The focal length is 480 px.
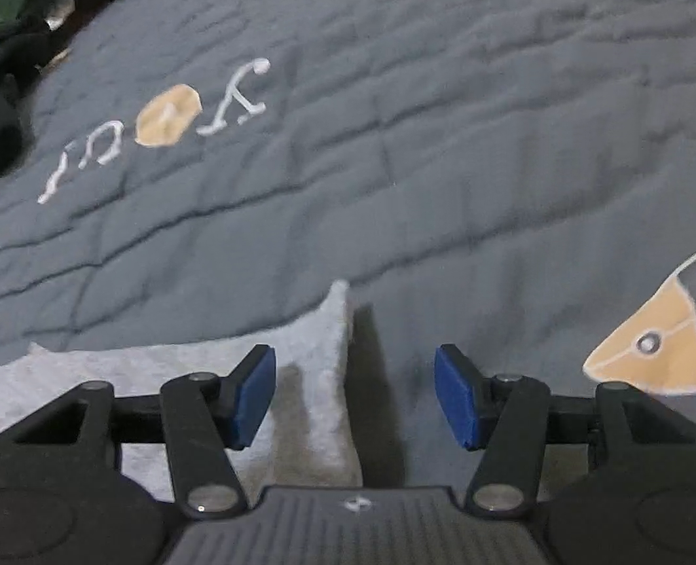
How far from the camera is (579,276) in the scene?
6.64 inches

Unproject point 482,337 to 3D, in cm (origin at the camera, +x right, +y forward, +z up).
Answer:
(4.8, 16.9, -2.0)

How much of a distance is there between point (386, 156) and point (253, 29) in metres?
0.27

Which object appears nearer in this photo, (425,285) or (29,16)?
(425,285)

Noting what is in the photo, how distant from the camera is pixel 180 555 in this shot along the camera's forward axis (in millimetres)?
47

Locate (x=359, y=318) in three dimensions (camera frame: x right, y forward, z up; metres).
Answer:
(0.004, 0.189, -0.014)

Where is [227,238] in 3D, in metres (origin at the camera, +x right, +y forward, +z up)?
(-0.062, 0.245, 0.022)

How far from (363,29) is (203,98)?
0.438 feet

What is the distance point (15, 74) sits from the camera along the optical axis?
0.53 meters

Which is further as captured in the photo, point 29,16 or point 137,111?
point 29,16

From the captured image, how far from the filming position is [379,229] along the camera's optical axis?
212mm

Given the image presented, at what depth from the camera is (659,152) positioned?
0.615 ft

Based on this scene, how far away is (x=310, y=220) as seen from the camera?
0.758ft

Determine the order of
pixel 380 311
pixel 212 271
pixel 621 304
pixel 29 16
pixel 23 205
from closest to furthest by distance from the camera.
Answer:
pixel 621 304 < pixel 380 311 < pixel 212 271 < pixel 23 205 < pixel 29 16

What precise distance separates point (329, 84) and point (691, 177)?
225 millimetres

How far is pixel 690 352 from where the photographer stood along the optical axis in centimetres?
13.5

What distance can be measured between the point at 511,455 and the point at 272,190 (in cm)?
21.3

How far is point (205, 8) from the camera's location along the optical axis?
20.03 inches

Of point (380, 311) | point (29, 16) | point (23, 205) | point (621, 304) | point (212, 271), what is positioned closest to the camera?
point (621, 304)

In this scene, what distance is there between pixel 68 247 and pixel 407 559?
303 millimetres

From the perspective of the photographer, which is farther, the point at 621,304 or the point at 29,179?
the point at 29,179

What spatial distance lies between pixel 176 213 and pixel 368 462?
0.608 ft

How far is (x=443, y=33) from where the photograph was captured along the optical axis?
0.30 metres
